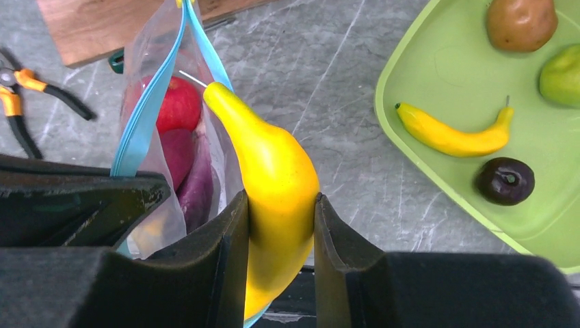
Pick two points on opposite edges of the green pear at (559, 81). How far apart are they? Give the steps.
Real size ≈ 6.6 cm
Opposite edges: (559, 52), (559, 104)
Apparent size = 104 - 52 = 52 px
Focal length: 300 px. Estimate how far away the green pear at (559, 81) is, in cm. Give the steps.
Distance from the camera = focal length · real size / apparent size = 300 · 6.6 / 52 = 38.1 cm
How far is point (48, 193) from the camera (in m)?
0.117
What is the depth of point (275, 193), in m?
0.127
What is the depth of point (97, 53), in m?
0.357
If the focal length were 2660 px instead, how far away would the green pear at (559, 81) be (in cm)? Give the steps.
Distance from the camera = focal length · real size / apparent size = 2660 · 6.6 / 52 = 337.6 cm
